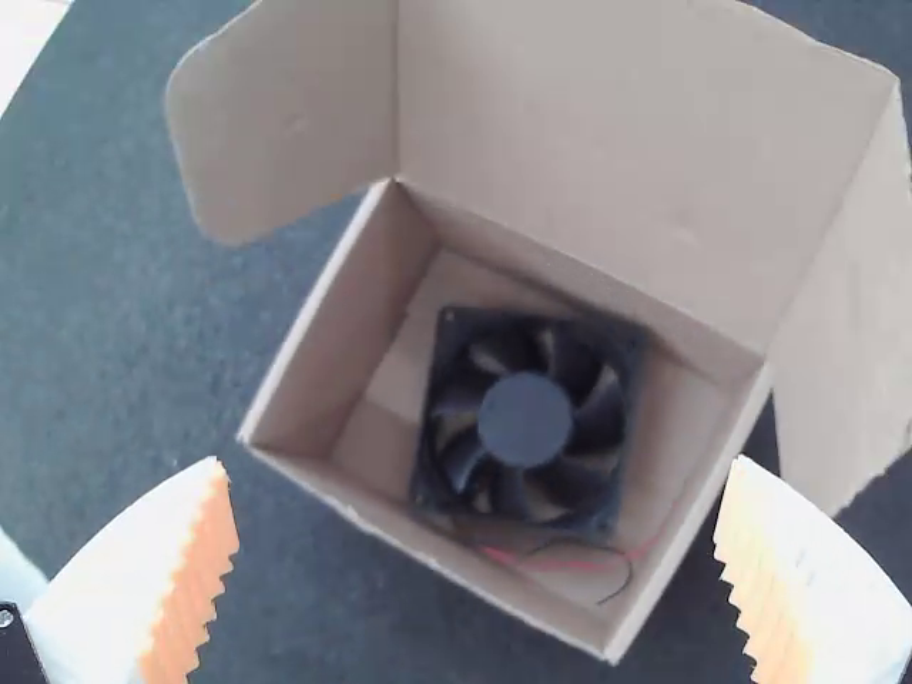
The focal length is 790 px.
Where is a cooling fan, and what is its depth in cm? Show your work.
Position in the image: (526, 419)
Opposite edges: (426, 399), (630, 433)
Size in the image = √((630 − 426)² + (433 − 399)²) = 207 px
True size ≈ 9.1 cm
Depth = focal length × true size ÷ size in the image = 790 × 9.1 ÷ 207 = 34.7 cm
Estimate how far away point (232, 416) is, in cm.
40.5
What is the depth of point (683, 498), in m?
0.329
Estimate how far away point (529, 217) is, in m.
0.289
